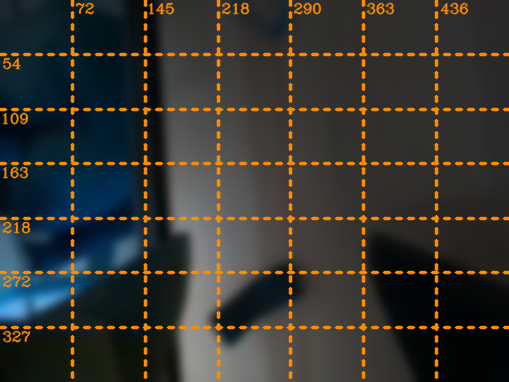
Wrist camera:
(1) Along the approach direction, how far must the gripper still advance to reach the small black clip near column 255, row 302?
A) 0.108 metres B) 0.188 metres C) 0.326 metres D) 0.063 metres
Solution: D
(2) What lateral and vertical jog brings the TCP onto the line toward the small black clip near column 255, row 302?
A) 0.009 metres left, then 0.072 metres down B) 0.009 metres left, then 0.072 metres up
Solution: A
